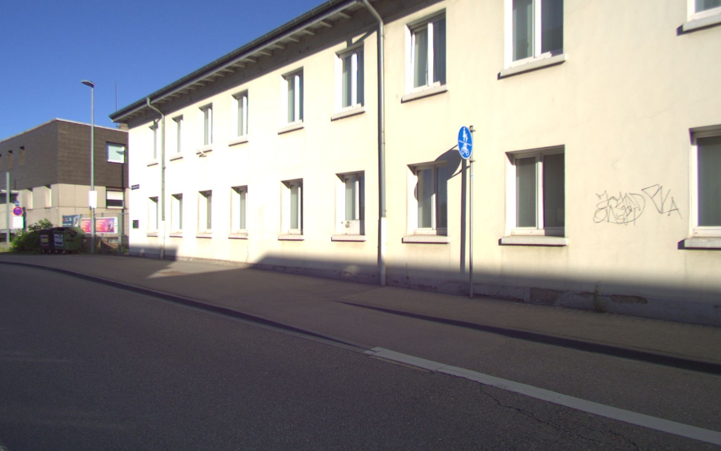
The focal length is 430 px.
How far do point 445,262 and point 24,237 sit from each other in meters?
27.1

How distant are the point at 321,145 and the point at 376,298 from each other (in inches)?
182

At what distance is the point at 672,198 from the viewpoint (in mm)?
6538

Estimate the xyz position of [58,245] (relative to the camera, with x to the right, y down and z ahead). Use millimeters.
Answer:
(-15903, 1004, 21922)

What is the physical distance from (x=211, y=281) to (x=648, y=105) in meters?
9.70

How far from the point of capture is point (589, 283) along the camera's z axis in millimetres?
7290

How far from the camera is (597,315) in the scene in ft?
23.0

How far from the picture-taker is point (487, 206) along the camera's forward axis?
27.4ft

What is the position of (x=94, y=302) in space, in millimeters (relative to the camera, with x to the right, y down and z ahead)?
(-5584, 1560, 8786)

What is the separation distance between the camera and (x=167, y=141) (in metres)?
17.3

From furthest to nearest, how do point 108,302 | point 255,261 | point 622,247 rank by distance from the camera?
point 255,261 > point 108,302 > point 622,247

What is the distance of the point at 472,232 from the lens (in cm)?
833

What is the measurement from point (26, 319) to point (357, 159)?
24.2 ft

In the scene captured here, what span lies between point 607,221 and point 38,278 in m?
15.1

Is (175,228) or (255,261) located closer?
(255,261)

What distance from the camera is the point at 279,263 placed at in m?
12.5

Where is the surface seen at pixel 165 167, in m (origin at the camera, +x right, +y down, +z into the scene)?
(-8.04, -2.31, 17.38)

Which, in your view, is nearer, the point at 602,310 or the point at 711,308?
the point at 711,308

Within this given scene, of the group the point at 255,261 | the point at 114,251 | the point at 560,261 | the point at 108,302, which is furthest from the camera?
the point at 114,251

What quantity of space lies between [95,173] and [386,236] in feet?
77.8

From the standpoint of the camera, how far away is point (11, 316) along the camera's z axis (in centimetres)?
747

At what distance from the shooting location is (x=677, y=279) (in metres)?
6.54

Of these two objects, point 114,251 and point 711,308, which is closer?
point 711,308
